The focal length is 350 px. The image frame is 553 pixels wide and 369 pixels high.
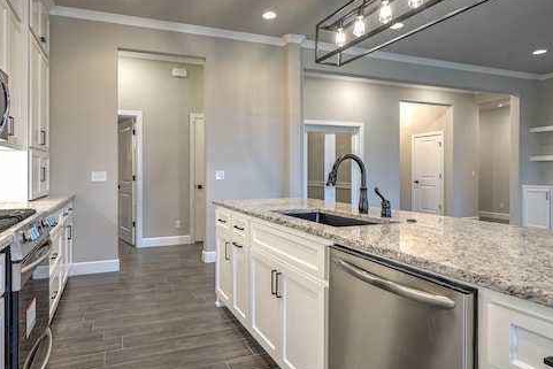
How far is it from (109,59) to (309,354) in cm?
370

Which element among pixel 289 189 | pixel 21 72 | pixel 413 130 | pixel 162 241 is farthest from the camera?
pixel 413 130

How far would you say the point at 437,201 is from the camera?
794cm

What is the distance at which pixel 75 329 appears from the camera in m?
2.45

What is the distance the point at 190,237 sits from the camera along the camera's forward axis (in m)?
5.73

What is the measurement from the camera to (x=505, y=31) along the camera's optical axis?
4590mm

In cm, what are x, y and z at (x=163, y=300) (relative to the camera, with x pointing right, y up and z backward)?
(-101, -103, -308)

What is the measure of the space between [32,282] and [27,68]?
202cm

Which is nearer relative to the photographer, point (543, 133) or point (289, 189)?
point (289, 189)

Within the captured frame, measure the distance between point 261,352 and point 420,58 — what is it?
5080 millimetres

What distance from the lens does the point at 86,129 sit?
3.77m

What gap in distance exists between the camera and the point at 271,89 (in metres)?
4.68

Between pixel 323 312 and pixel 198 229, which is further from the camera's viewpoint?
pixel 198 229

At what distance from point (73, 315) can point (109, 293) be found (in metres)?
0.53

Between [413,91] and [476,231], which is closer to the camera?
[476,231]

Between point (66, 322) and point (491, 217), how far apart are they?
30.7 feet

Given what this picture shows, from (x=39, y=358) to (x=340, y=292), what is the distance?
1468 mm

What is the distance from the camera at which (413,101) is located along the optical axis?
7203 mm

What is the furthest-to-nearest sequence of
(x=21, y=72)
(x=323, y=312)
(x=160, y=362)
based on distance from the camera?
(x=21, y=72) → (x=160, y=362) → (x=323, y=312)

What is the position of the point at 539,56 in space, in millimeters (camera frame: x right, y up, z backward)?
(3964, 1933, -5673)

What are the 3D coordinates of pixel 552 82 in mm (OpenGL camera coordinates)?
(4873, 1817, -6666)

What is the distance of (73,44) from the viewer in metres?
3.69

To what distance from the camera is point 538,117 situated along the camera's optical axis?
681cm
